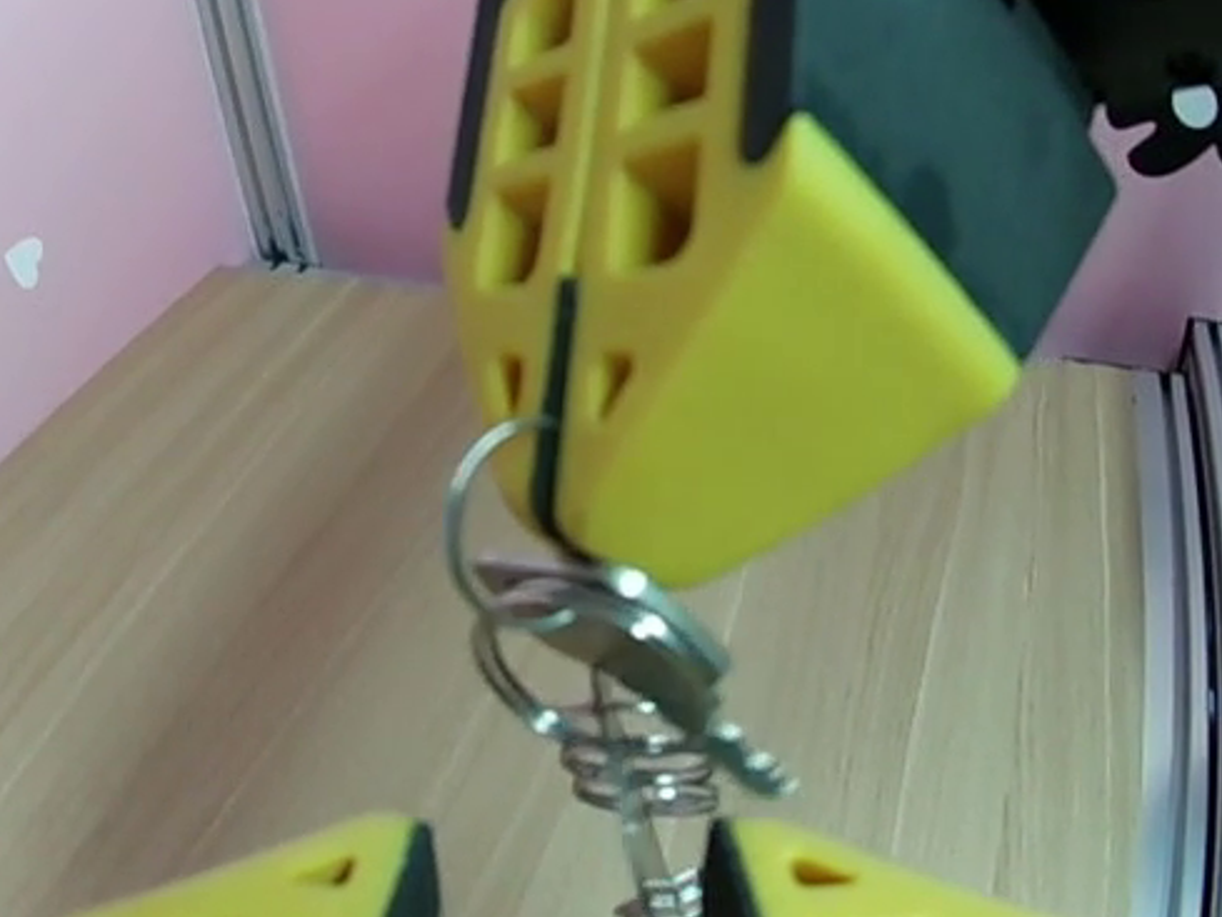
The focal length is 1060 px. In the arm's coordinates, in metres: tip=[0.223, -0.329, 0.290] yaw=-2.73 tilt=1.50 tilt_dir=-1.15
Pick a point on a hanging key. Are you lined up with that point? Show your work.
Hanging key: pixel (653, 635)
Spot straight below the gripper: (593, 854)
Gap right in the picture ≈ 0.008 m
Gap up in the picture ≈ 0.008 m
Picture right, in the arm's axes = (cos(yaw), sin(yaw)) = (cos(-2.73), sin(-2.73)) = (-0.916, -0.400)
Picture up, in the arm's axes = (-sin(yaw), cos(yaw)) = (0.400, -0.916)
Move = gap right × picture right + gap up × picture up = 0.008 × (-0.916, -0.400) + 0.008 × (0.400, -0.916) = (-0.004, -0.011) m
New position = tip + move = (0.223, -0.329) + (-0.004, -0.011) = (0.219, -0.340) m
Length of the move = √((-0.004)² + (-0.011)²) = 0.012 m
Lined up (within 0.02 m)? 0.012 < 0.02, so yes
